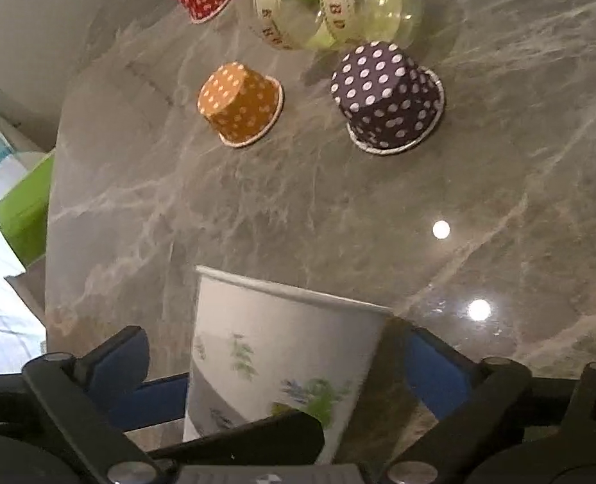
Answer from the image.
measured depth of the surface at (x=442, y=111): 20.7 cm
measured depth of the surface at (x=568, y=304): 14.9 cm
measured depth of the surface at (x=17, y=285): 51.6 cm
